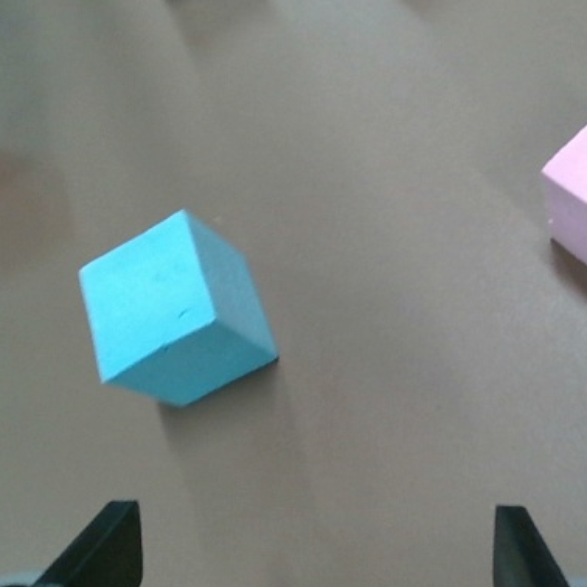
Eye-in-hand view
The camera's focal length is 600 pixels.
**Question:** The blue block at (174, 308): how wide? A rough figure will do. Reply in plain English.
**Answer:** Maybe 8 centimetres.

